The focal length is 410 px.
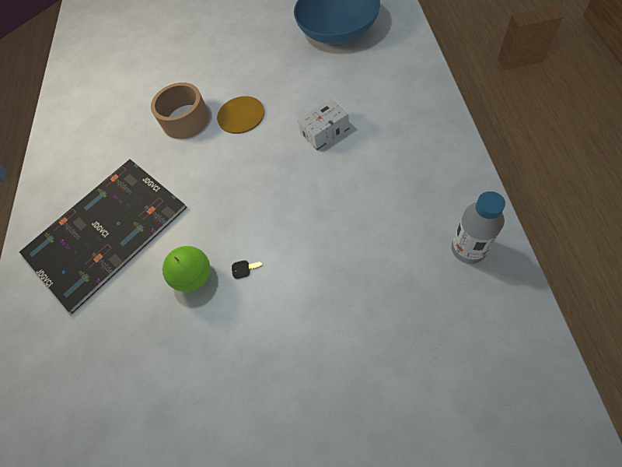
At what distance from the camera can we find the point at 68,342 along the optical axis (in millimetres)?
590

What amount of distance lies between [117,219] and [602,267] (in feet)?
5.05

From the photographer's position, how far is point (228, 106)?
2.509ft

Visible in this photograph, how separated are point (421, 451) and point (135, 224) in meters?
0.52

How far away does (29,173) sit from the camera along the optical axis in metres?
0.76

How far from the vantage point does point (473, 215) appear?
490 millimetres

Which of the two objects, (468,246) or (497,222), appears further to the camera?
(468,246)

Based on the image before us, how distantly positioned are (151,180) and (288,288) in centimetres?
31.5

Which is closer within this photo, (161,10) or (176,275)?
(176,275)

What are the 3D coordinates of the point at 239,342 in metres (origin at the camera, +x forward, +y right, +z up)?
(0.558, -0.098, -0.148)

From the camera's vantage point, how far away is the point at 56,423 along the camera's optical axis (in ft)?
1.77

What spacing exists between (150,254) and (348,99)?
0.43 meters

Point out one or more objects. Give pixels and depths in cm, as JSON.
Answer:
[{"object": "key", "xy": [242, 268], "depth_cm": 60.5}, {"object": "bowl", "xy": [335, 19], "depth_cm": 84.2}, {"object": "box", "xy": [323, 124], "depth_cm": 67.1}]

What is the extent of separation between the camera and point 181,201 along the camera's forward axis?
66.9cm

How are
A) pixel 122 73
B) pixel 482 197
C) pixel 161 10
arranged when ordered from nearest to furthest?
pixel 482 197 < pixel 122 73 < pixel 161 10

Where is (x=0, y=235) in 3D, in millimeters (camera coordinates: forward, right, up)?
(1835, -1393, -9)

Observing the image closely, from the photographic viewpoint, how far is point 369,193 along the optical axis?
641 mm

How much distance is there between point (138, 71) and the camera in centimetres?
85.1
